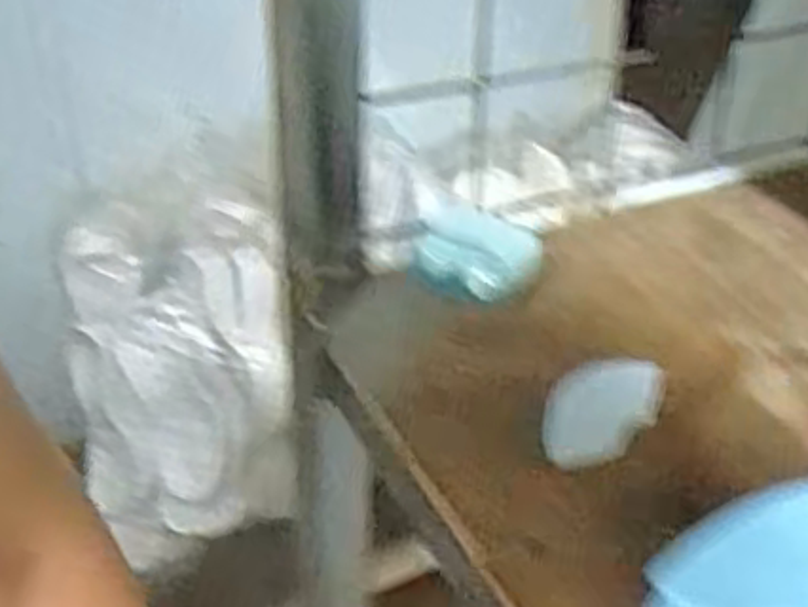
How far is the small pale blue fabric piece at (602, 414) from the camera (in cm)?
39.4
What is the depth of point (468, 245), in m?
0.440
